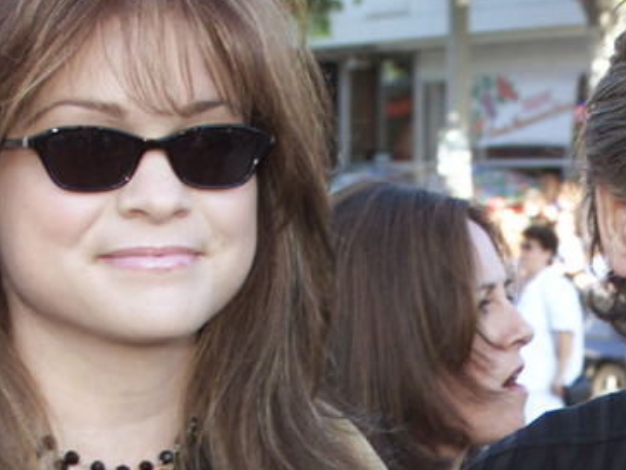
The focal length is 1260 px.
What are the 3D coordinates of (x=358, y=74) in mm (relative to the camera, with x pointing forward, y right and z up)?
(21984, 799, 2780)

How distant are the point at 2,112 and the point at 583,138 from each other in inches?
42.8

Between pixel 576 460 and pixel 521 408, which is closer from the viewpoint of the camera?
pixel 576 460

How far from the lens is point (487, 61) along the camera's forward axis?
19.3 m

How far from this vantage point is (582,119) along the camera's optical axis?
2389 mm

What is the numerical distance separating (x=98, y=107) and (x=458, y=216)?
5.28 feet

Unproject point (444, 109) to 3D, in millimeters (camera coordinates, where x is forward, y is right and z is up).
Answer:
(20938, 2194, 2095)

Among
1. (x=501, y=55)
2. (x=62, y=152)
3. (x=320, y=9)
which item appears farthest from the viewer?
(x=501, y=55)

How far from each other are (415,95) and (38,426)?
19.5 metres

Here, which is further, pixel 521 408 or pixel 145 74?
pixel 521 408

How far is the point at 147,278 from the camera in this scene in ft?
6.02

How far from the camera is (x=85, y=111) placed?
1.83 meters

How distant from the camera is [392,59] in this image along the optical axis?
21.4 metres

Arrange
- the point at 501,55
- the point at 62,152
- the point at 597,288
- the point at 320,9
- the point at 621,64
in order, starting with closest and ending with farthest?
the point at 62,152, the point at 621,64, the point at 597,288, the point at 320,9, the point at 501,55

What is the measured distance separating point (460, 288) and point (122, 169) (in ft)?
4.87

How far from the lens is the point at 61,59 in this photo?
71.2 inches

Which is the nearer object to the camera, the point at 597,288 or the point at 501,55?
the point at 597,288

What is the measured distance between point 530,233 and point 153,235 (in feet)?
21.1

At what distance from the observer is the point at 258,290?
2.22 m

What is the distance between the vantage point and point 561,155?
18062 mm

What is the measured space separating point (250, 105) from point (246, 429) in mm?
537

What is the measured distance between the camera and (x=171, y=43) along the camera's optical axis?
1.86m

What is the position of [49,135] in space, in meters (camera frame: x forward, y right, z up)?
(1.81, -0.37, 0.14)
